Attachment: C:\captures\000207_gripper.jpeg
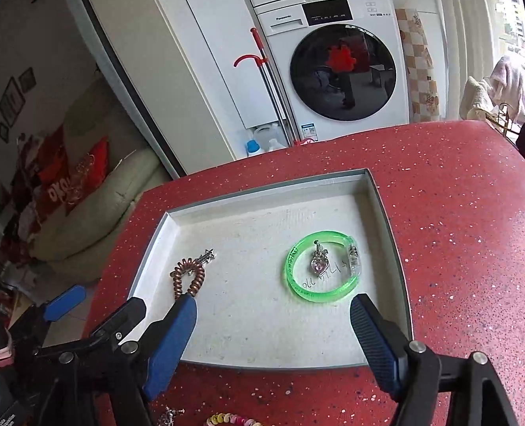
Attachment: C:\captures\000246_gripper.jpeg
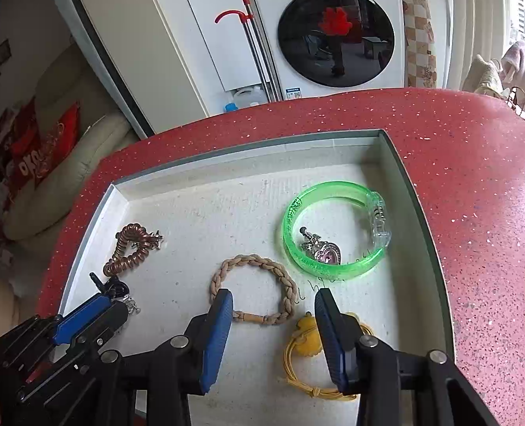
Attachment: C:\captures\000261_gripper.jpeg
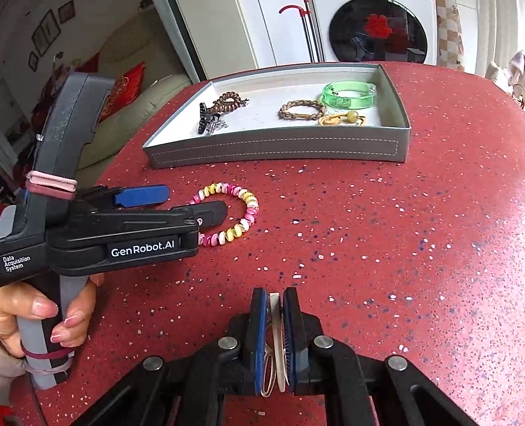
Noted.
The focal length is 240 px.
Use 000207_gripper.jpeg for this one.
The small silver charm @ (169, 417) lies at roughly 16.3 cm from the camera.
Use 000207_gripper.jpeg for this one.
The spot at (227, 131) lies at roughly 99.9 cm from the camera.
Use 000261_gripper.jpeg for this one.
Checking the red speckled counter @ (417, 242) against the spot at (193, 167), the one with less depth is the red speckled counter @ (417, 242).
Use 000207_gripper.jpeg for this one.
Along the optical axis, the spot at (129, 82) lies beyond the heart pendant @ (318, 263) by 56.6 cm.
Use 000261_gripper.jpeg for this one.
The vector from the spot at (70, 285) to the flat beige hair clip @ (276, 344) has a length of 12.0 cm.
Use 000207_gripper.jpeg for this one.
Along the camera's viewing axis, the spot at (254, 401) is 16.0 cm out.
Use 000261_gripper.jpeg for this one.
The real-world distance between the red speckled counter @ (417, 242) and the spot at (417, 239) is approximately 0.2 cm.
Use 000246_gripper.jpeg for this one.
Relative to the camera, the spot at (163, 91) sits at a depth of 77.2 cm.
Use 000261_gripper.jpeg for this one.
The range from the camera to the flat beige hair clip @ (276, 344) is 10.6 cm.
